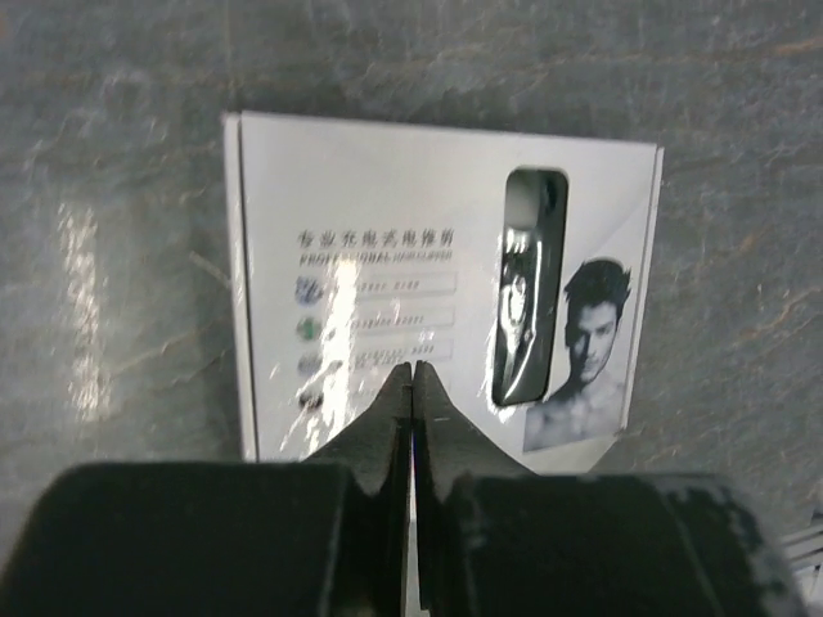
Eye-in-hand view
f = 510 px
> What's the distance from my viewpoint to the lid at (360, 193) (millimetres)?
254mm
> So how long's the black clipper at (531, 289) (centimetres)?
15cm
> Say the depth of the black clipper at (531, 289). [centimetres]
31cm
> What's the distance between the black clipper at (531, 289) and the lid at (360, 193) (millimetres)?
124mm
